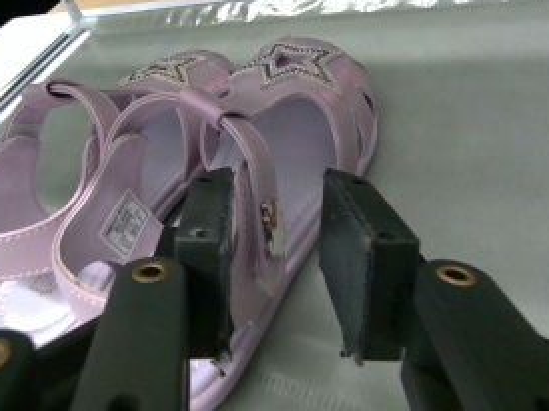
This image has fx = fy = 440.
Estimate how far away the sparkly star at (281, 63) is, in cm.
17.8
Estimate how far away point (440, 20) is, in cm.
23.1
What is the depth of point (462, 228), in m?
0.151
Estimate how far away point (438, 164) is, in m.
0.172
